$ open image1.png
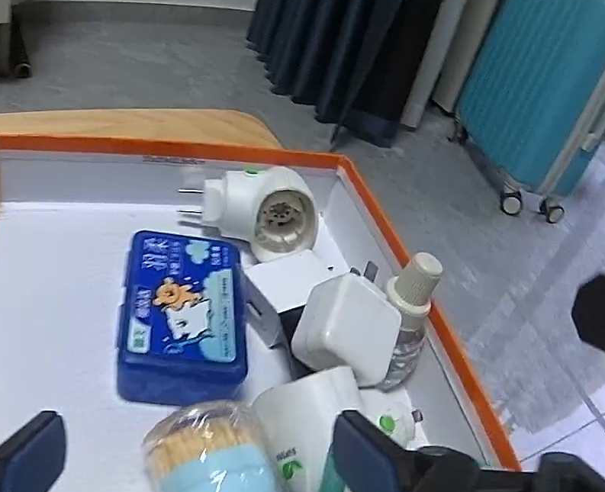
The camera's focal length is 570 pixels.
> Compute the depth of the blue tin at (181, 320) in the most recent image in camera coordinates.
~0.257 metres.
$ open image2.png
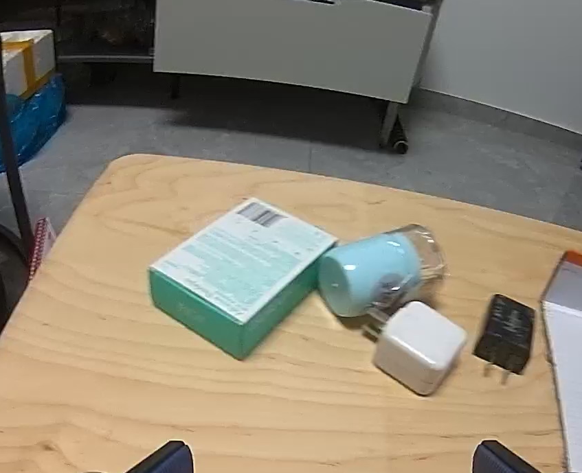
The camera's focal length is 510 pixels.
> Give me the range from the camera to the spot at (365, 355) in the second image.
~0.296 metres.
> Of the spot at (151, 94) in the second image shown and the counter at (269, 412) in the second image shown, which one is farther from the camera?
The spot at (151, 94) in the second image shown.
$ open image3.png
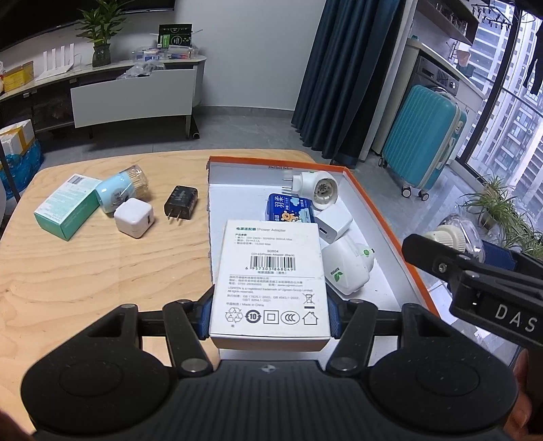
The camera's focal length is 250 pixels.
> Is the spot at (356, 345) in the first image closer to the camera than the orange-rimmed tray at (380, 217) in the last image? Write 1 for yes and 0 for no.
1
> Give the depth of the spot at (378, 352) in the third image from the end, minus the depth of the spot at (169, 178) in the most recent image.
-0.119 metres.
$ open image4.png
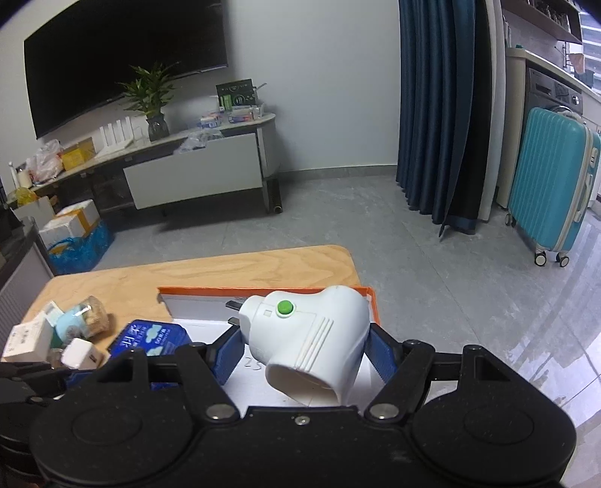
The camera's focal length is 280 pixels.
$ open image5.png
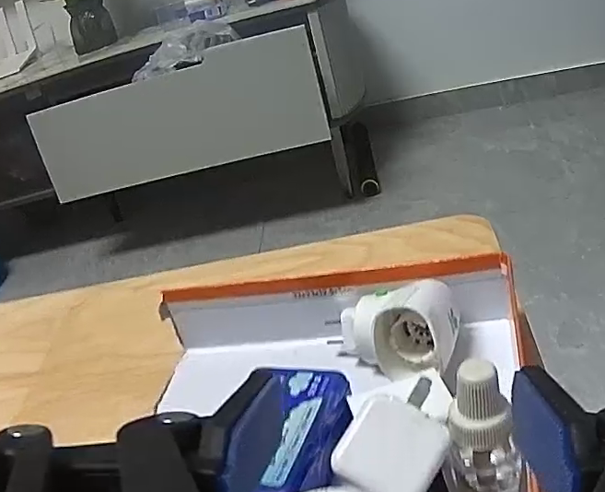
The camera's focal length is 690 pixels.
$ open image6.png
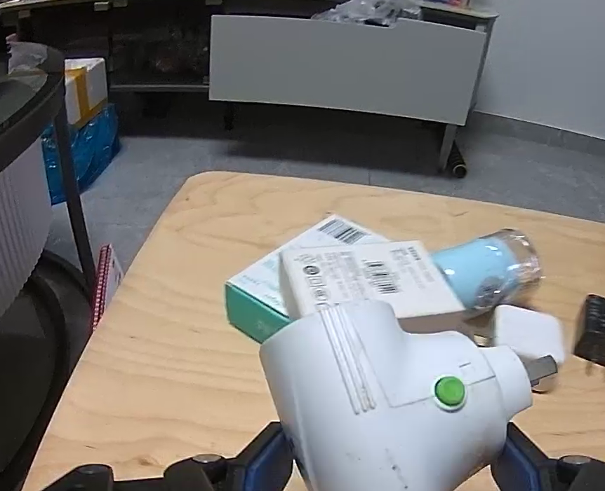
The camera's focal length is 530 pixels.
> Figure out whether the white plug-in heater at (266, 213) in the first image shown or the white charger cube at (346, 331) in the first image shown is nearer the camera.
The white charger cube.
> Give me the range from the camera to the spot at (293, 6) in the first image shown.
~1.390 metres.
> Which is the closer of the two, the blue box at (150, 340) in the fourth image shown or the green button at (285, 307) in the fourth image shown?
The green button.
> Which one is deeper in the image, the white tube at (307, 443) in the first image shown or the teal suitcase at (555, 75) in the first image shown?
The teal suitcase.
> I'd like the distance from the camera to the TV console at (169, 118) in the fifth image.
~1.328 metres.
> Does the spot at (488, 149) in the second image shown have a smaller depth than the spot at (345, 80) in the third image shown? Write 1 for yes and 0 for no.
0
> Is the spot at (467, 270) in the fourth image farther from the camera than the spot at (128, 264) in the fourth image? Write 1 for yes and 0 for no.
0
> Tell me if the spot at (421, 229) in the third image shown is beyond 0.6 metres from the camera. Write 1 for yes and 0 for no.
1
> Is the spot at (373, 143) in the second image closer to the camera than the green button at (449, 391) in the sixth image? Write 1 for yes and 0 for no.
0
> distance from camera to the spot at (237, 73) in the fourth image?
~1.196 metres.
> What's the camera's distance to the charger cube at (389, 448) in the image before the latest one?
~0.285 metres.
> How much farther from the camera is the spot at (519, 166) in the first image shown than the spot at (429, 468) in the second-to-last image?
1.064 metres.
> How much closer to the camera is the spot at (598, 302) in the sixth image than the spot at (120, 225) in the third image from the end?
1.099 metres.
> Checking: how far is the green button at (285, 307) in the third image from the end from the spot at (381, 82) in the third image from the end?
~1.592 metres.
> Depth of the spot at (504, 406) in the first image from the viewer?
~0.894 metres.
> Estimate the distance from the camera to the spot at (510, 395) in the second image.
~0.283 metres.
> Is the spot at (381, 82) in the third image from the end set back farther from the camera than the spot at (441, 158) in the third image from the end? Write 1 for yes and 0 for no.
1
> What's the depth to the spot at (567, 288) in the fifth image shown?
~1.047 metres.
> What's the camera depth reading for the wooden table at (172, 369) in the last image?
~0.271 metres.
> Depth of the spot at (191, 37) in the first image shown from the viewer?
~1.636 metres.
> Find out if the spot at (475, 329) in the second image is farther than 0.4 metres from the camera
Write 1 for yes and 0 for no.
0
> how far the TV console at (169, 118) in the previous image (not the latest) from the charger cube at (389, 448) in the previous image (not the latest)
~1.136 metres.
